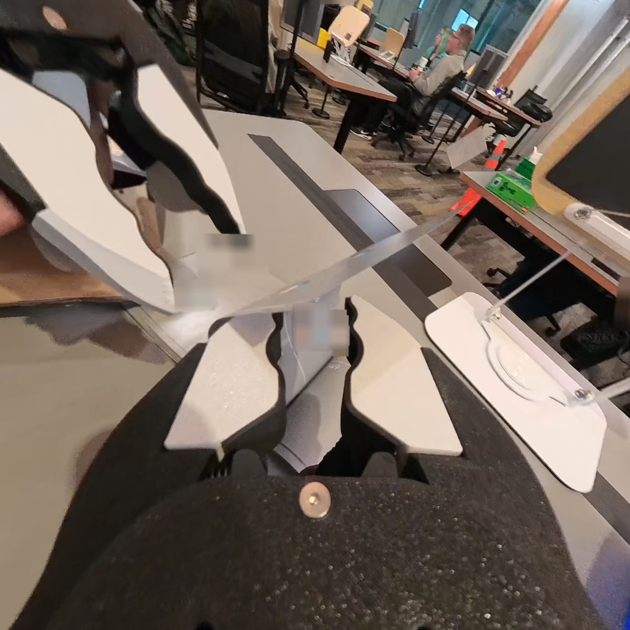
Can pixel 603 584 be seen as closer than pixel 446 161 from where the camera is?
Yes

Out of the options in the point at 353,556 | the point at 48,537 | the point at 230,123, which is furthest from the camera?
the point at 230,123

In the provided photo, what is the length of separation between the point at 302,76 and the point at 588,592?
5690mm

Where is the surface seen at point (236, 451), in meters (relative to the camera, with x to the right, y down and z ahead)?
(-0.019, 0.033, 0.064)

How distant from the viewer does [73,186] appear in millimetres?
93

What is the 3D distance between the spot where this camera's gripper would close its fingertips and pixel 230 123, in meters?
0.53

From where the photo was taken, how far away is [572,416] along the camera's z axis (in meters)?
0.32

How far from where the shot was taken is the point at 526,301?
1.73 metres

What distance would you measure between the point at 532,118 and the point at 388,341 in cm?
604.3

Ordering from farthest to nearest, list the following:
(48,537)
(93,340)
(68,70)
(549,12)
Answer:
(549,12) → (93,340) → (48,537) → (68,70)

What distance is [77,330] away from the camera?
0.660ft

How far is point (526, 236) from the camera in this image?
1342 millimetres

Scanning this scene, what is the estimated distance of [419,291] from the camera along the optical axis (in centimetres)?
37.7

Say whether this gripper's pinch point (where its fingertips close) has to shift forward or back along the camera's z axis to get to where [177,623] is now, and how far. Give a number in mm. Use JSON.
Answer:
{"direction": "back", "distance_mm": 108}

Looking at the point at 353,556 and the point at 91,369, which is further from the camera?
the point at 91,369

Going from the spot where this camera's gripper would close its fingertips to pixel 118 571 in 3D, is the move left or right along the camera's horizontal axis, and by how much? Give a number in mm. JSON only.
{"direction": "left", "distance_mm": 30}

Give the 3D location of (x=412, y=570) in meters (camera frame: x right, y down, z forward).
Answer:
(0.016, 0.041, 0.042)

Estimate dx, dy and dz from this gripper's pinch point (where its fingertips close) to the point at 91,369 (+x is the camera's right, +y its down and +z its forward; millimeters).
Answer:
(-159, 47, 44)

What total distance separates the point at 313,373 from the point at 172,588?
19.3 centimetres

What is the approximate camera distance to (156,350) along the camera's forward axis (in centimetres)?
21.1

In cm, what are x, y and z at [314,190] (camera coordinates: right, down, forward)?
(0.0, -21.2, 45.1)

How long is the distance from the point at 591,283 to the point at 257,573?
176.5 cm

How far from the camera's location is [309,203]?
0.42 m

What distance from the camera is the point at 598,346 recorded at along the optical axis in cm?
164.5

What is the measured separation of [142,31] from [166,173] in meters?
0.06

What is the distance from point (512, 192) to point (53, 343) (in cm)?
164.8

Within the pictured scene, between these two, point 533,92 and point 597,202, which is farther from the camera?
point 533,92
